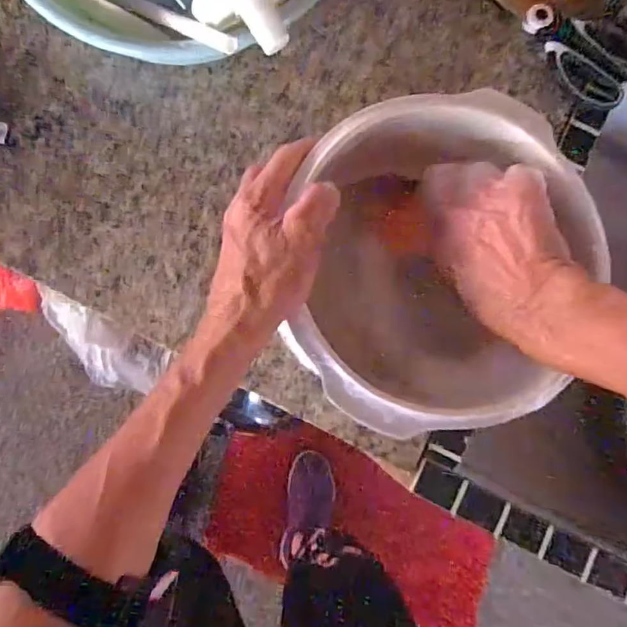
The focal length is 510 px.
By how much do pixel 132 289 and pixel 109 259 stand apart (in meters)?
0.036

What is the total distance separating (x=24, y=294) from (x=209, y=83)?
76.7 centimetres

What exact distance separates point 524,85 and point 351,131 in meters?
0.273

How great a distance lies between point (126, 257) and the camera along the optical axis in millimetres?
444

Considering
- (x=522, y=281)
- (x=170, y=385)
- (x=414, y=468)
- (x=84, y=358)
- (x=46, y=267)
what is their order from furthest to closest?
(x=84, y=358)
(x=414, y=468)
(x=46, y=267)
(x=522, y=281)
(x=170, y=385)

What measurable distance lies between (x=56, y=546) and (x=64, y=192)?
321 millimetres

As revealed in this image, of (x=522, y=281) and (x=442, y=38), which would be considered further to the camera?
(x=442, y=38)

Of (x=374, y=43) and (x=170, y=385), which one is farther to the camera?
(x=374, y=43)

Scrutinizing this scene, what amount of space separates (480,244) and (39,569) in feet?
0.986

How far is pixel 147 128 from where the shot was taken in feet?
1.489

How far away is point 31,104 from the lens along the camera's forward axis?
0.432 metres

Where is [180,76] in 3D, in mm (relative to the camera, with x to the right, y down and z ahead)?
(-128, -228, 459)

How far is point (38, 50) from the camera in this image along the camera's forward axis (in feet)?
1.448

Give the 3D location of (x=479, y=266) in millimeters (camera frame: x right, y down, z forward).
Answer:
(101, -31, 335)

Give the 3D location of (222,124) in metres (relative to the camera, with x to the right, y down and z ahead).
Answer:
(-0.088, -0.182, 0.467)

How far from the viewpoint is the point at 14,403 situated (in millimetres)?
1094

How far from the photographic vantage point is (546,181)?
347 mm

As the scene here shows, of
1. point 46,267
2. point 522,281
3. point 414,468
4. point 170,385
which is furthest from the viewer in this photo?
point 414,468

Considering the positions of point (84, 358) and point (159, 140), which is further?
point (84, 358)

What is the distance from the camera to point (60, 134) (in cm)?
43.8

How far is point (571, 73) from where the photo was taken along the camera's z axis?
52.1cm

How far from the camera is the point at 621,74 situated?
52.8cm

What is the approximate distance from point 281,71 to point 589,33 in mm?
304
